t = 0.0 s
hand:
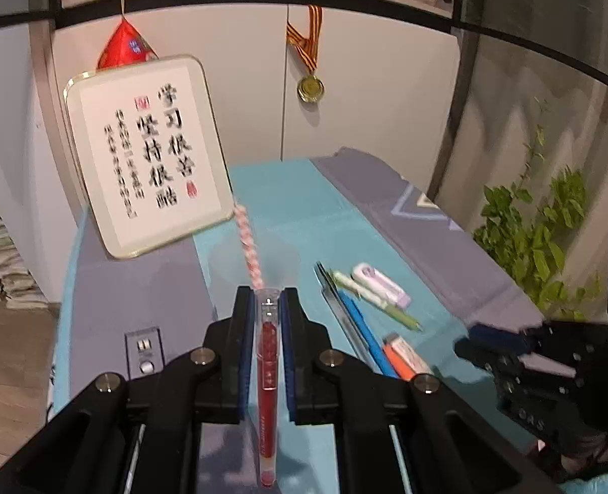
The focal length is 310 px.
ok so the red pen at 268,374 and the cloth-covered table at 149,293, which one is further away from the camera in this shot the cloth-covered table
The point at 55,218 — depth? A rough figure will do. 57 cm
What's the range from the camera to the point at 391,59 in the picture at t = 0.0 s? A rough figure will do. 66 cm
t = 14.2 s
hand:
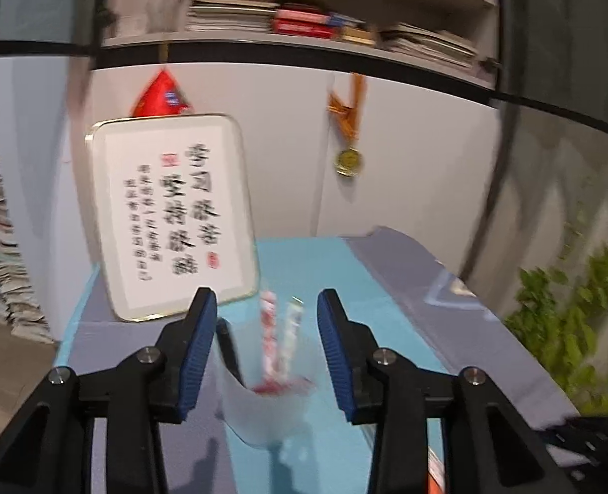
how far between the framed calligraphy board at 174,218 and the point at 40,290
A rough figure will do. 65 cm
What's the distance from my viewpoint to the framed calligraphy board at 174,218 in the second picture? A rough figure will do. 34 cm
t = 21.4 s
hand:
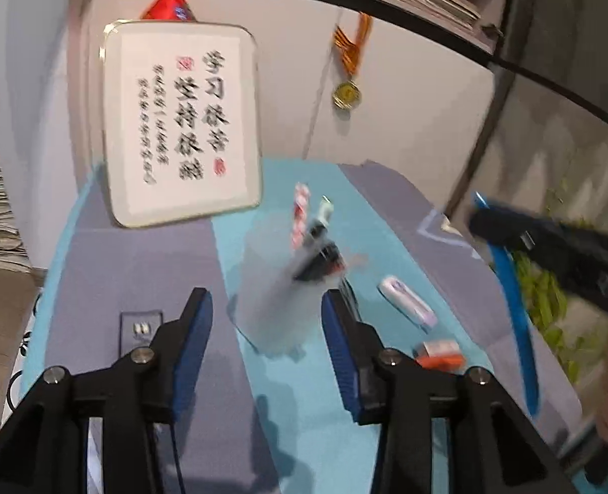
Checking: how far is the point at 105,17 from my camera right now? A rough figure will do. 38 cm
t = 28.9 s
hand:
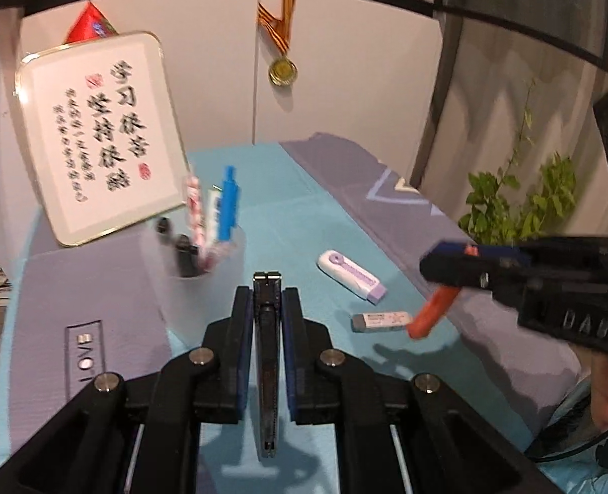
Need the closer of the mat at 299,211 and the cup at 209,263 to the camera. the cup
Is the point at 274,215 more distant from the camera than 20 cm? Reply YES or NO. YES
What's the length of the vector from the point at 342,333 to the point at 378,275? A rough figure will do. 9 cm
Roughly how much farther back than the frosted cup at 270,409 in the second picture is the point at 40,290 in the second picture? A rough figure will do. 42 cm
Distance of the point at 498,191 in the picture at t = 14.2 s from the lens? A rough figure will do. 83 cm
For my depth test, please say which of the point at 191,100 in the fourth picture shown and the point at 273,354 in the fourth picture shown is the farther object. the point at 191,100 in the fourth picture shown
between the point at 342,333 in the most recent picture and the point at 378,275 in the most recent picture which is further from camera the point at 378,275 in the most recent picture
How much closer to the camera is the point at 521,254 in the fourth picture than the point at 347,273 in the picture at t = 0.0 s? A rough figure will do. 23 cm
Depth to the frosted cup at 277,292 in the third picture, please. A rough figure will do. 20 cm
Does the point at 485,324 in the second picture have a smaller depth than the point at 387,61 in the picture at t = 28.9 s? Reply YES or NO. YES
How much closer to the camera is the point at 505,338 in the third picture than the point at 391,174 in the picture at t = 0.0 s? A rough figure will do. 26 cm
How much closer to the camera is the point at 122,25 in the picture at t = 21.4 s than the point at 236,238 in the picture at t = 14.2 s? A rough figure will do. 16 cm
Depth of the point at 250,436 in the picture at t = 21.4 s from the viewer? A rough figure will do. 19 cm
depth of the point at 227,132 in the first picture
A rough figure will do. 67 cm
